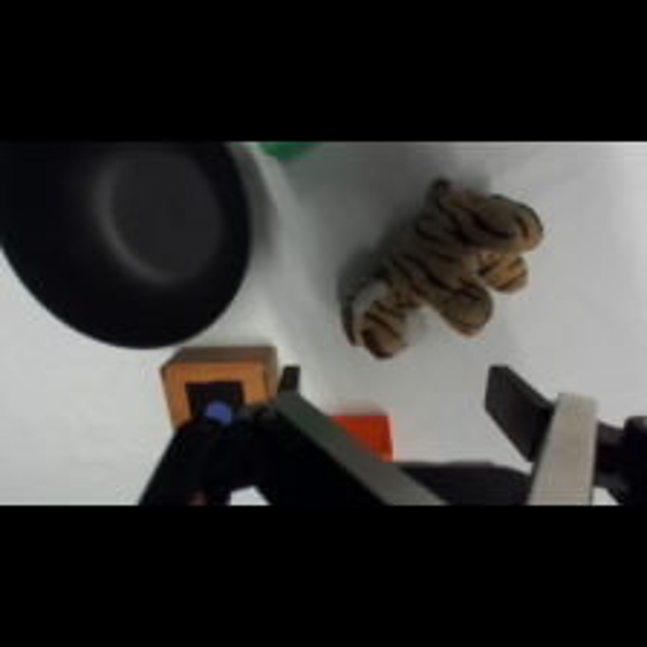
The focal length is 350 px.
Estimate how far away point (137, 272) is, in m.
0.29
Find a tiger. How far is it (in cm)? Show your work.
Position in the image: (440, 267)
Opposite edges: (397, 242), (491, 314)
Size in pixels = √((491 − 397)² + (314 − 242)²) = 118 px
True size ≈ 7.5 cm
Depth = focal length × true size ÷ size in pixels = 350 × 7.5 ÷ 118 = 22.2 cm
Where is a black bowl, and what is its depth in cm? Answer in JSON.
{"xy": [122, 238], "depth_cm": 28.6}
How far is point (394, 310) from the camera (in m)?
0.23
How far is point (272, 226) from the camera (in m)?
0.28
